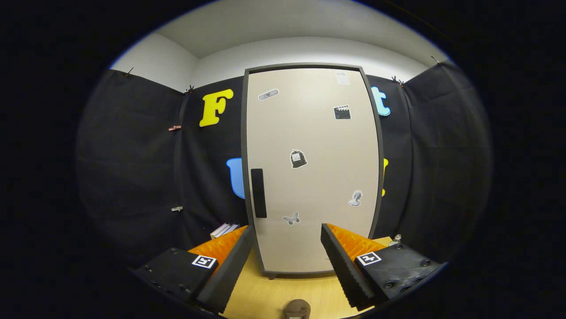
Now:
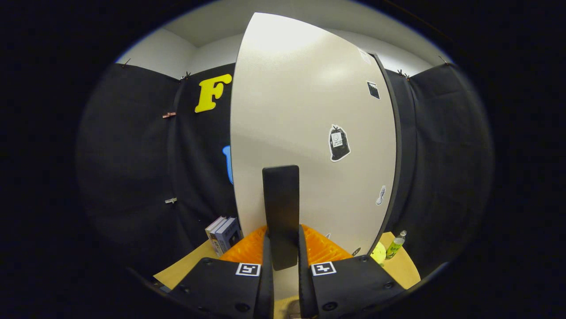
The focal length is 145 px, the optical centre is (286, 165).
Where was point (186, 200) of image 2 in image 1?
[192, 208]
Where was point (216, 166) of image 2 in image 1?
[220, 178]
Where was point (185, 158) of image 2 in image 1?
[190, 170]
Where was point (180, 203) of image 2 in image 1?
[186, 211]
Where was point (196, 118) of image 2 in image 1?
[201, 132]
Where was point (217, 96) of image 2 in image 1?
[220, 111]
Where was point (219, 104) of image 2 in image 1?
[222, 119]
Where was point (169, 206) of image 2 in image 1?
[175, 213]
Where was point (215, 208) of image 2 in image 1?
[219, 216]
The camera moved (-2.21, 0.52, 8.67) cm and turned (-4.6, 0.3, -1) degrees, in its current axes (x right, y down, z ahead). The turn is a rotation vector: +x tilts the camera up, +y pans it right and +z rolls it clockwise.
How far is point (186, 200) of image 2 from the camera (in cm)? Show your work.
In image 1: (192, 208)
Lens distortion: too large to triangulate
Depth by eye ≈ 78.6 cm
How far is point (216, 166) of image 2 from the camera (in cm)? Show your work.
In image 1: (220, 178)
Lens distortion: too large to triangulate
Depth by eye ≈ 77.5 cm
